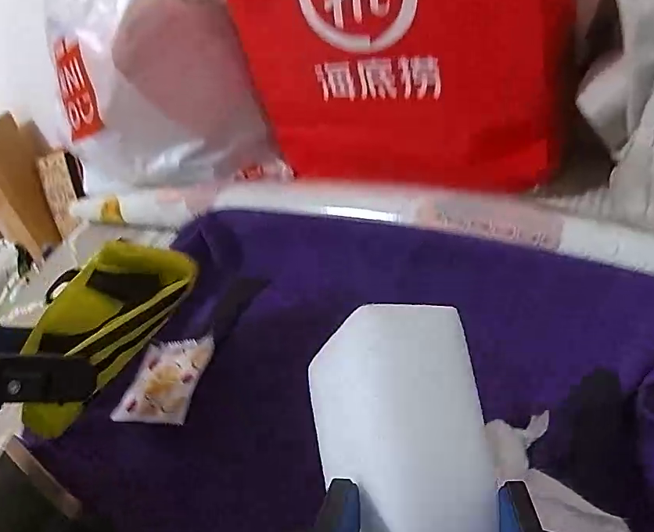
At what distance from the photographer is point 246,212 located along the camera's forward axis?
33.6cm

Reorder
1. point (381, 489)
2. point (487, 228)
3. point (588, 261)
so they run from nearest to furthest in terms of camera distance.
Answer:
point (381, 489) < point (588, 261) < point (487, 228)

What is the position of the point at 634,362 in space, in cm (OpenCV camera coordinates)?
(13.5, 3.9, 17.9)

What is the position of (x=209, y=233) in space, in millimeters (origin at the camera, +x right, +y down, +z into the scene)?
(-84, -25, 339)

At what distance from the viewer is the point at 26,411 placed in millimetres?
174

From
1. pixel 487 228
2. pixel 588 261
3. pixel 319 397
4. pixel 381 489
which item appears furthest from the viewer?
pixel 487 228

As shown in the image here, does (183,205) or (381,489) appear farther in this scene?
(183,205)

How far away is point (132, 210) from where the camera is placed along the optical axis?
436 mm

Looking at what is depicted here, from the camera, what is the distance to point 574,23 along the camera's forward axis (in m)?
0.279

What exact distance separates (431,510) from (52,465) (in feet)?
0.687

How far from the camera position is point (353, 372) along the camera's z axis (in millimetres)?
127

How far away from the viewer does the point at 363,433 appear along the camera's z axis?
11.7 cm

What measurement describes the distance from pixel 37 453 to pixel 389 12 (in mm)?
326

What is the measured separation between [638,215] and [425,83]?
0.158 m

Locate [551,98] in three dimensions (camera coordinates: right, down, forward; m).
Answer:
(0.134, -0.113, 0.270)

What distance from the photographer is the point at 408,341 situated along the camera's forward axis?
0.125 meters

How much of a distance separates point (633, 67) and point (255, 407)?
11.47 inches

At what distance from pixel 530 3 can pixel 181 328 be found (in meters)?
0.292

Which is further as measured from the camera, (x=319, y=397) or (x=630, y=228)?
(x=630, y=228)

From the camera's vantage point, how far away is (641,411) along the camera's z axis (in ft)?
0.536

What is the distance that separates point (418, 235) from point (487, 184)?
3.65 inches

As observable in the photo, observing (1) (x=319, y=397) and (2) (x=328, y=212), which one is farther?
(2) (x=328, y=212)

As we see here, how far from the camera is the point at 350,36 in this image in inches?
11.88
